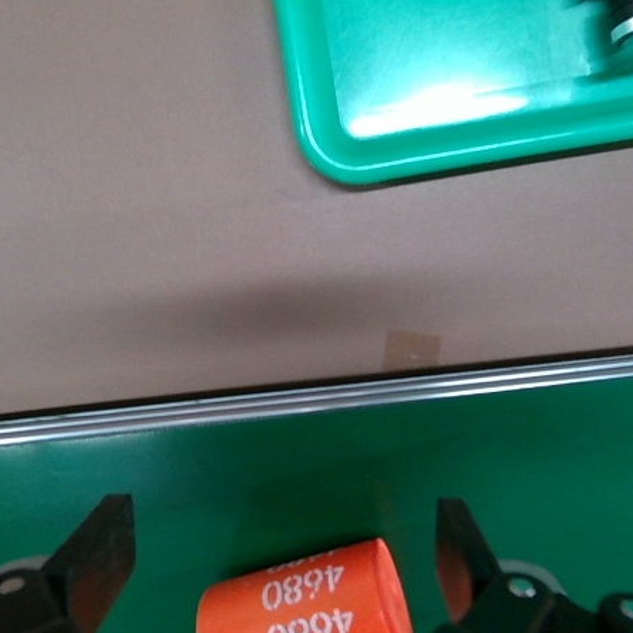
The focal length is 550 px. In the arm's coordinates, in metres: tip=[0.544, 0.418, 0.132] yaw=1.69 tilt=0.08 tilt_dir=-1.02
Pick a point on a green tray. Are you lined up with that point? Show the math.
Green tray: at (418, 75)
Going straight down, the gripper lands at: (311, 434)
Offset right in the image ≈ 0.049 m
Offset up in the image ≈ 0.159 m
Image right, in the arm's axes = (cos(yaw), sin(yaw)) = (cos(1.69), sin(1.69)) = (-0.119, 0.993)
Image up, in the arm's axes = (-sin(yaw), cos(yaw)) = (-0.993, -0.119)
Move = offset right × image right + offset up × image up = 0.049 × (-0.119, 0.993) + 0.159 × (-0.993, -0.119) = (-0.164, 0.030) m
New position = tip + move = (0.544, 0.418) + (-0.164, 0.030) = (0.380, 0.448) m
Length of the move = √((-0.164)² + 0.030²) = 0.167 m
Lined up (within 0.02 m)? 0.167 ≥ 0.02, so no
